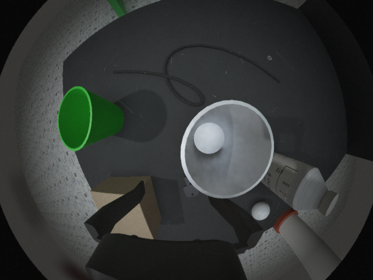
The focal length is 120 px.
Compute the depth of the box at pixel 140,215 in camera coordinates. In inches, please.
It's roughly 6in from the lens.
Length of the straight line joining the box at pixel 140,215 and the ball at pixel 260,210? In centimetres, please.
Approximately 22cm.
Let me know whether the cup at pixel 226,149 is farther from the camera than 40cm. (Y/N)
N
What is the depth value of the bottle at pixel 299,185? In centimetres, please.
The depth is 10cm.
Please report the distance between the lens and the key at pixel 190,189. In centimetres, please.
21cm.
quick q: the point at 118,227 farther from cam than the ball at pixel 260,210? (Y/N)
N
